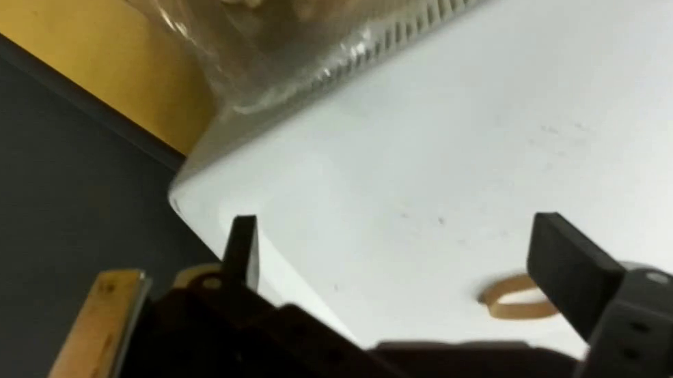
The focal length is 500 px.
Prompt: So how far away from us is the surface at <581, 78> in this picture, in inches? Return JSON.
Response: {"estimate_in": 9.8}

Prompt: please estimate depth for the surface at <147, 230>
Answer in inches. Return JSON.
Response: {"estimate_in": 22.0}

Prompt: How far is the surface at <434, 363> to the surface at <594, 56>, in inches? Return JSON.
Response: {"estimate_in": 8.1}

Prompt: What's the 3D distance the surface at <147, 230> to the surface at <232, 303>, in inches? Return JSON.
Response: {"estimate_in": 19.4}

